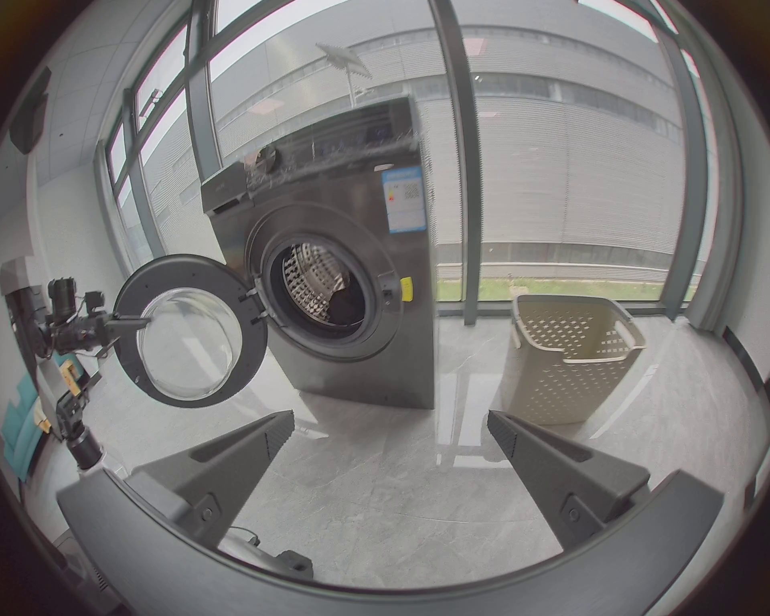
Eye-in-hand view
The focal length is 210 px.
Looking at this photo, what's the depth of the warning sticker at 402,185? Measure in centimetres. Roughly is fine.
33 centimetres.

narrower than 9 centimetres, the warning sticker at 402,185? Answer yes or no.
Yes.

